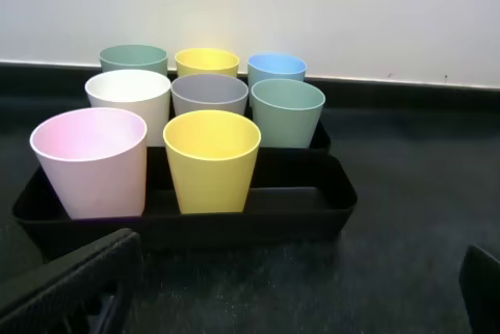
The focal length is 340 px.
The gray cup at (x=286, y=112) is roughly 6.5 centimetres across.
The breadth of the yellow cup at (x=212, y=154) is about 6.1 centimetres.
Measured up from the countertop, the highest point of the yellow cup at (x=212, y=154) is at 9.0 centimetres.
